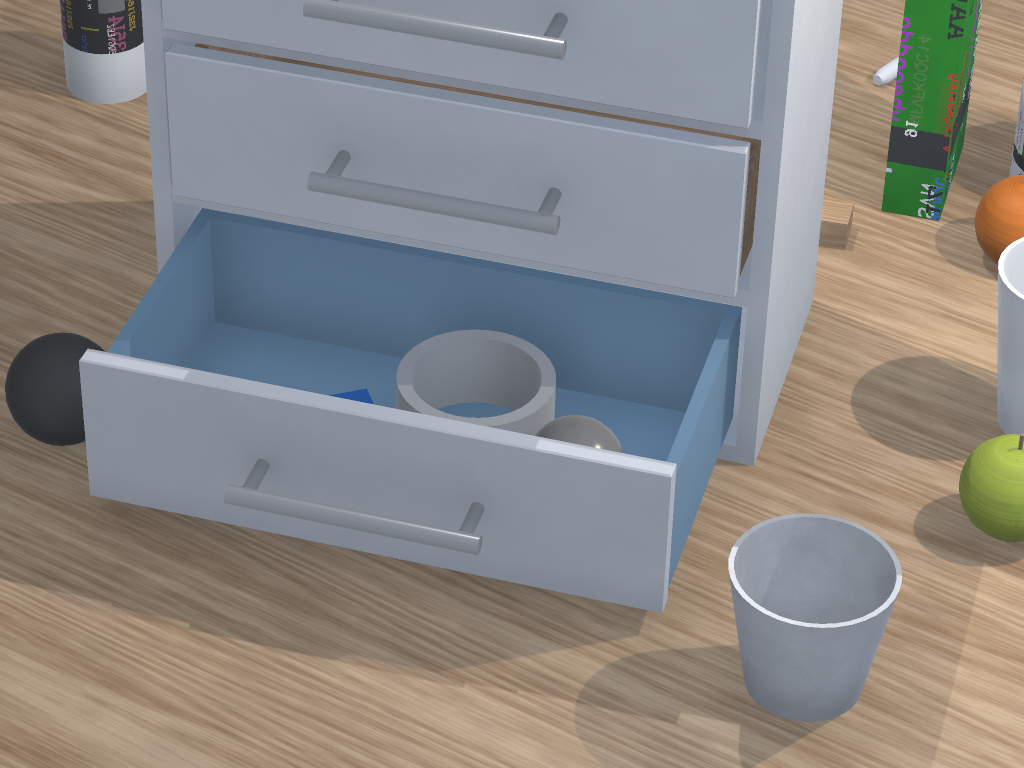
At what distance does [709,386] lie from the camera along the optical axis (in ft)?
5.599

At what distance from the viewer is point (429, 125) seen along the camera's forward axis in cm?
170.5

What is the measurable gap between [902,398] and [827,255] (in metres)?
0.154

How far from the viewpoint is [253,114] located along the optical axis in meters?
1.735

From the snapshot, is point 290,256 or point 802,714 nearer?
point 802,714

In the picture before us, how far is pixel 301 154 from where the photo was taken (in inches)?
68.60

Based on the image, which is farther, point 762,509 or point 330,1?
point 762,509

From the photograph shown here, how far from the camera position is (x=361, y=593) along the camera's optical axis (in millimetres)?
1702

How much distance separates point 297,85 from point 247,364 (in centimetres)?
20.6

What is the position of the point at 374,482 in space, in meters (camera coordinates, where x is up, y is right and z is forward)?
(-0.054, -0.076, 1.676)

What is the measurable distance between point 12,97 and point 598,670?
0.692 metres

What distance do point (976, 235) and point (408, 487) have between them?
48.0 cm

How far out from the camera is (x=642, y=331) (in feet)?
5.865

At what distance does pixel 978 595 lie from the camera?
67.38 inches

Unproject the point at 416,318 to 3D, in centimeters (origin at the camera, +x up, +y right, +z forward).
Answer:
(3.9, -5.7, 183.0)

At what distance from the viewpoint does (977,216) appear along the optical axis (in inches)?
76.74
